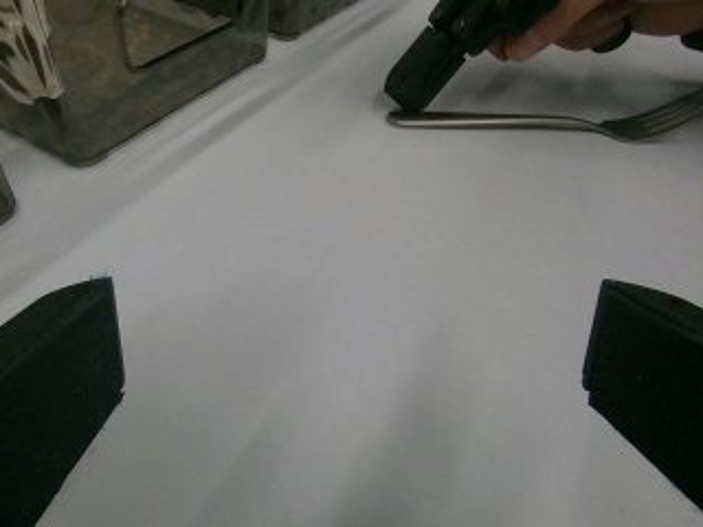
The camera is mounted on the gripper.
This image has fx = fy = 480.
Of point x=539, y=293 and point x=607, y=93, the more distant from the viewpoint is point x=607, y=93.
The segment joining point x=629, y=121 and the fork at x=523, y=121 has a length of 6.6 cm.
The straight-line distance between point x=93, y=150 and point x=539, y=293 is 19.7 cm.
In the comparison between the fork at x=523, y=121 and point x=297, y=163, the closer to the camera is point x=297, y=163.
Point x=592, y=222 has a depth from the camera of 23.1 cm.
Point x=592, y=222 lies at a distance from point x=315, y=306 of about 14.2 cm.
